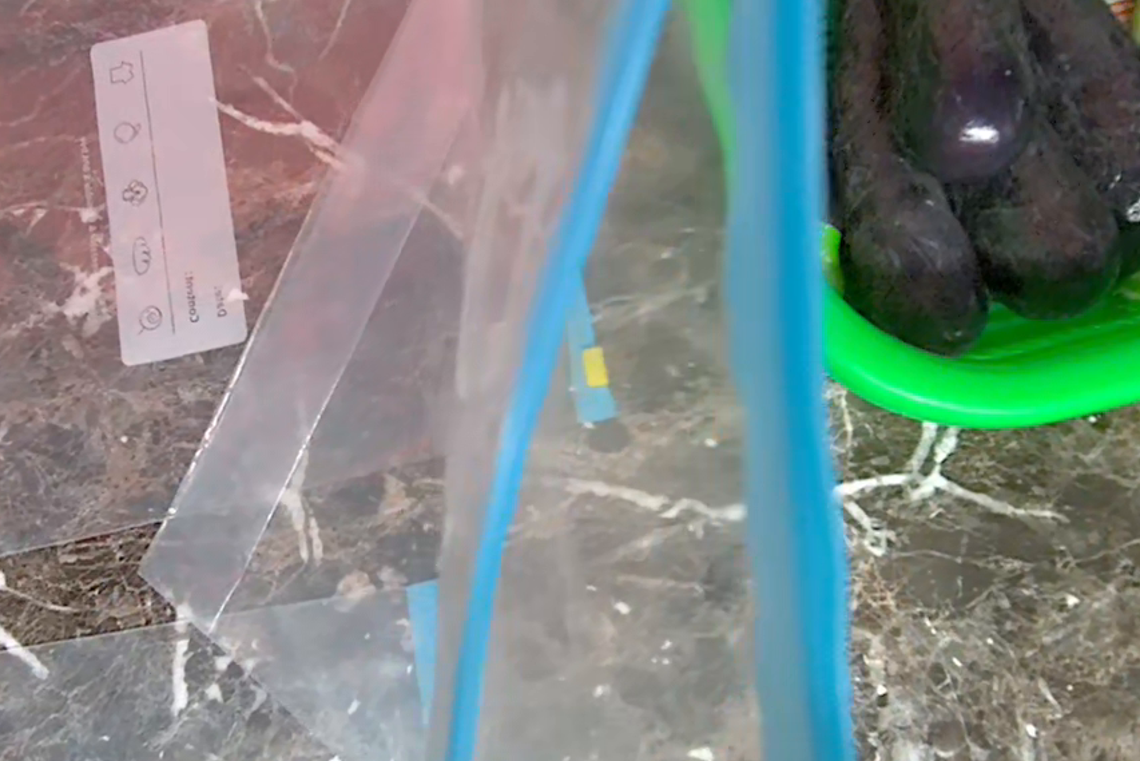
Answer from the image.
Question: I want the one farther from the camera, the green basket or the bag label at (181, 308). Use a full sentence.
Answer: For the green basket versus the bag label at (181, 308), the deeper object is the bag label.

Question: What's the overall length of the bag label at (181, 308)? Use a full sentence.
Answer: The longest visible dimension of the bag label at (181, 308) is 13.9 centimeters.

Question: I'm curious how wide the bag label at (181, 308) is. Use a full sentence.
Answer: The breadth of the bag label at (181, 308) is about 5.2 centimeters.

